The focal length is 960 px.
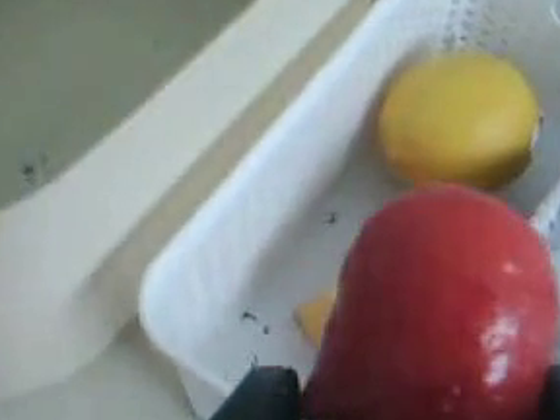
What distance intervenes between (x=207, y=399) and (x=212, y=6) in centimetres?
19.2

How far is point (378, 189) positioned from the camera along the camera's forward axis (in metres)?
0.384

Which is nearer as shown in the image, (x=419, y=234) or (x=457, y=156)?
(x=419, y=234)

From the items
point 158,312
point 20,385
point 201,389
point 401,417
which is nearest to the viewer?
point 401,417

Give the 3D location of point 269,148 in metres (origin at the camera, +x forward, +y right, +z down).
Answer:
(0.295, -0.003, -0.019)

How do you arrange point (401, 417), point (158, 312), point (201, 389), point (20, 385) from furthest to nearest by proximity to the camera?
point (20, 385) → point (201, 389) → point (158, 312) → point (401, 417)

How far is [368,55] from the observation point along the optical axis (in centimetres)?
32.9

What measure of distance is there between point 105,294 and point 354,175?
0.122 m

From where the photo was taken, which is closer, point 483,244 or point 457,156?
point 483,244

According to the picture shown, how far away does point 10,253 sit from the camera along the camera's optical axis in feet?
0.773

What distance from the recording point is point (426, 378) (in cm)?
10.1

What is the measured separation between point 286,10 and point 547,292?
0.181 m

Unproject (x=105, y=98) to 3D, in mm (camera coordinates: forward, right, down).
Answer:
(399, -69, -45)

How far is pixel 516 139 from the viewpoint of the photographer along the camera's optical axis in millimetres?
347

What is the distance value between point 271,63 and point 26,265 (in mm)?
95

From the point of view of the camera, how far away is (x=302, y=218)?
0.368m

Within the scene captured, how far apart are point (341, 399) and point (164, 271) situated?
172mm

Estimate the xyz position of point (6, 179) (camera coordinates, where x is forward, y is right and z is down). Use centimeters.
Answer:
(38.1, -10.2, -1.2)

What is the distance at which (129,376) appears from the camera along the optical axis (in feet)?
1.147

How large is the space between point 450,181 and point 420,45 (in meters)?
0.064

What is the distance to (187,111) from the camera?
0.257 meters

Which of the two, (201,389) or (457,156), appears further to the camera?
(457,156)

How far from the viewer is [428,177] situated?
0.353 meters
